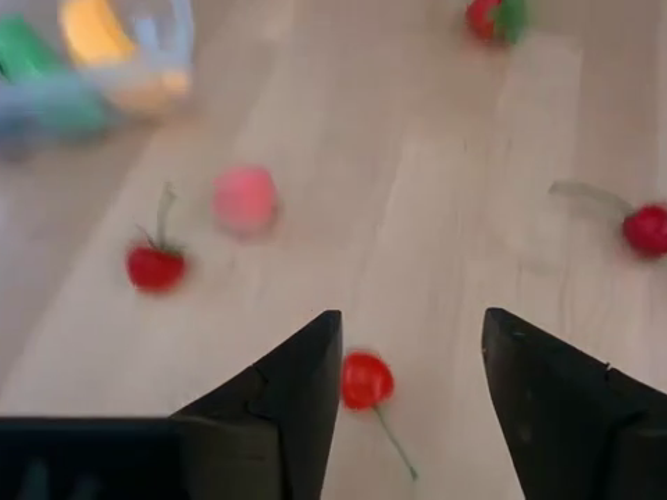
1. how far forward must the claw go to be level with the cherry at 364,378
about 60 mm
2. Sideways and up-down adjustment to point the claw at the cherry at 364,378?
left by 9 mm, down by 55 mm
